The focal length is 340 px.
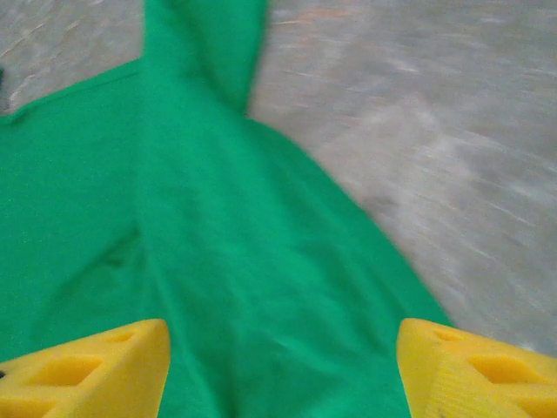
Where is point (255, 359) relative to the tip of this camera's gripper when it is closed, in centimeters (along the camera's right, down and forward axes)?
(-2.0, 7.5, 15.0)

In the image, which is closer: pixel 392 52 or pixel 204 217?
pixel 392 52

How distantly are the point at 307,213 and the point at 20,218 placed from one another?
0.260 metres

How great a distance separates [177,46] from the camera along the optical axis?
259mm

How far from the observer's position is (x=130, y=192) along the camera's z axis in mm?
276

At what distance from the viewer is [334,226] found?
235mm

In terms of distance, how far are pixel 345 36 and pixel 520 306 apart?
8.23 inches

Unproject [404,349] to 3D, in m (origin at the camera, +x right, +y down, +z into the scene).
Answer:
(0.032, 0.037, 0.088)

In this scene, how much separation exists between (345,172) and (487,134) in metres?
0.091

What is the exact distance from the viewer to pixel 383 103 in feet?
0.752

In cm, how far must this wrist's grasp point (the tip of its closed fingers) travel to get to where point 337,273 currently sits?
14.5

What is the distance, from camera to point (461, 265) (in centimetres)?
21.5

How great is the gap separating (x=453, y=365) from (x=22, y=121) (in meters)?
0.383

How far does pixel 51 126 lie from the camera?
0.982ft

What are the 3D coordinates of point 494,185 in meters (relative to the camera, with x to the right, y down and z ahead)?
(0.133, -0.013, 0.211)

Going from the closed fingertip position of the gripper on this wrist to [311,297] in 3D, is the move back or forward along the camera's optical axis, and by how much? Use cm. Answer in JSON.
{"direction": "forward", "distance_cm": 14.3}

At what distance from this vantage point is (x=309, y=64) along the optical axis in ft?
0.798

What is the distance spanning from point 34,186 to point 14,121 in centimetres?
7.0

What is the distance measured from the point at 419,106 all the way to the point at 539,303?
142 millimetres

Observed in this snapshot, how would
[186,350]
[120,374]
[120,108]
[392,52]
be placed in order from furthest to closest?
1. [120,108]
2. [186,350]
3. [392,52]
4. [120,374]

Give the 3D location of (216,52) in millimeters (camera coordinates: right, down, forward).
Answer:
(-50, -117, 259)

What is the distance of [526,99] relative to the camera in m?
0.207

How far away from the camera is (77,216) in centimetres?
28.6

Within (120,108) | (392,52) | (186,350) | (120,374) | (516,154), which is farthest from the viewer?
(120,108)

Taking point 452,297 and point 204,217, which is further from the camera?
point 204,217

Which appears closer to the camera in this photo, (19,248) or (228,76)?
(228,76)

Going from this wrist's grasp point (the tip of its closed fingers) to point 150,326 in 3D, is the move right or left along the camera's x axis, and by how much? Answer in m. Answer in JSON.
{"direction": "left", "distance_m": 0.033}
